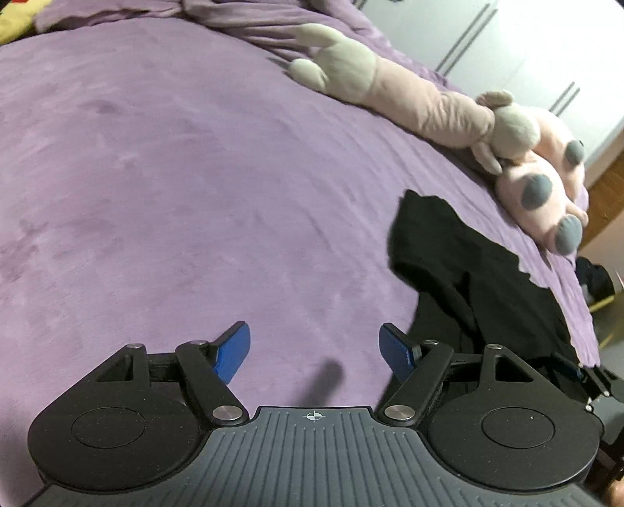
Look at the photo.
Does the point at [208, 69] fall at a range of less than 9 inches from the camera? nope
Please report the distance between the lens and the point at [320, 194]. 11.2 inches
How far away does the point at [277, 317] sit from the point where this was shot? 7.1 inches
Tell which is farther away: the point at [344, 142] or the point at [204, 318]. the point at [344, 142]
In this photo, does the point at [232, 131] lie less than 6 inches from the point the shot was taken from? nope
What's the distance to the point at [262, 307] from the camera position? 7.1 inches
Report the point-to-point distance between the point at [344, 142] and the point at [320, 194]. 6.1 inches
